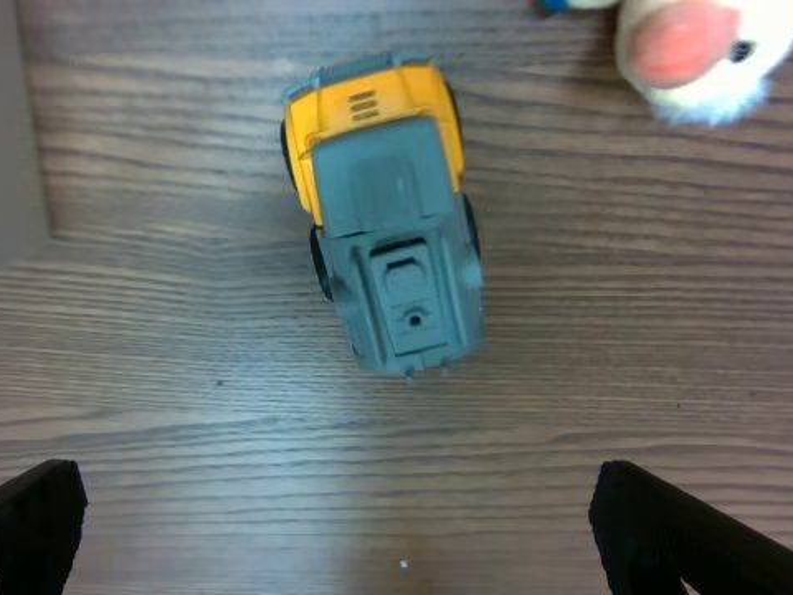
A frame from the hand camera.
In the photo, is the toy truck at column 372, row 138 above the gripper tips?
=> Yes.
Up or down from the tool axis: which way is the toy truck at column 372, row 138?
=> up
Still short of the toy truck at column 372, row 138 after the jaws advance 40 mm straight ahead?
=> Yes.
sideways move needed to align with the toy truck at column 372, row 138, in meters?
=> right 0.012
